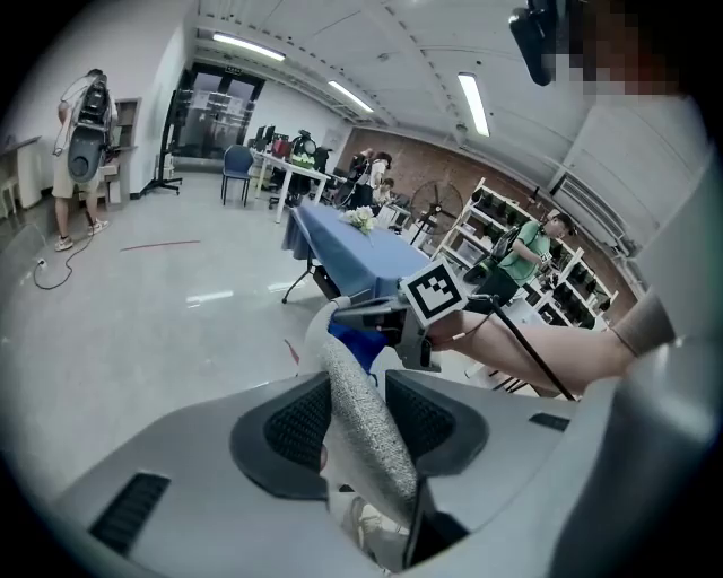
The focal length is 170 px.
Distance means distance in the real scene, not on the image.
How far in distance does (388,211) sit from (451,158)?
143.73 inches

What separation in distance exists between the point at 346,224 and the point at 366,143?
5325mm

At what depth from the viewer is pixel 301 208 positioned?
0.740 m

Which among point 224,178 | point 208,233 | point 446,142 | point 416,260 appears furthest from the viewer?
point 446,142

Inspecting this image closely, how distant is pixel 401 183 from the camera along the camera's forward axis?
12.521 ft

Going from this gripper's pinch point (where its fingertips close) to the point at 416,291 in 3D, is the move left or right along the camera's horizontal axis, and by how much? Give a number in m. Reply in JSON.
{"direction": "right", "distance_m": 0.065}

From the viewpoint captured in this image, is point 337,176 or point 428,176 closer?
point 428,176

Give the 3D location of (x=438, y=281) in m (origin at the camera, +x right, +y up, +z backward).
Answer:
(0.100, 0.011, -0.200)

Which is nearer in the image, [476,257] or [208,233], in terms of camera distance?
[208,233]

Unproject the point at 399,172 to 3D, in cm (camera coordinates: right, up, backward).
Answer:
(105.5, 302.8, -379.0)

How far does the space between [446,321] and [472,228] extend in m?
3.392

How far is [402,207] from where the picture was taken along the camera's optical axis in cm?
365.7

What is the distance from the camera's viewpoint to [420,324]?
207 millimetres

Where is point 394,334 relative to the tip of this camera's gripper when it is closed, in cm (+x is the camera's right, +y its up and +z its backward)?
(4.7, -1.4, -13.8)

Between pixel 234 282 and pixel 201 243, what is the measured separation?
0.635 m

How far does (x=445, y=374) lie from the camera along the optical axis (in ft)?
3.907

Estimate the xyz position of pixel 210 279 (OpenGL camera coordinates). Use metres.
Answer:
(-1.008, 0.075, -0.955)

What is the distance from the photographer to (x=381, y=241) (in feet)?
2.590

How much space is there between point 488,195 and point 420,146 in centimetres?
229.9

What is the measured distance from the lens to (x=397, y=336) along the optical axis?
0.246 m

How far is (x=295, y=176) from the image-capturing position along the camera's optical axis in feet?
7.283

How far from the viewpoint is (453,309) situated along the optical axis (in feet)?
0.639

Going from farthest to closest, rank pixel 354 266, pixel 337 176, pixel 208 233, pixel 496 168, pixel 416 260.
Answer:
pixel 337 176
pixel 496 168
pixel 208 233
pixel 416 260
pixel 354 266

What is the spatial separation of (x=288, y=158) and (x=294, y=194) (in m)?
1.037

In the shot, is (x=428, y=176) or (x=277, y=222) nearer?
(x=277, y=222)

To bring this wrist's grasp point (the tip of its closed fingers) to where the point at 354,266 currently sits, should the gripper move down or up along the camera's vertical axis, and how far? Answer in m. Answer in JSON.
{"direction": "up", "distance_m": 0.124}

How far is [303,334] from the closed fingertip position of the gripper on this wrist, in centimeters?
96.2
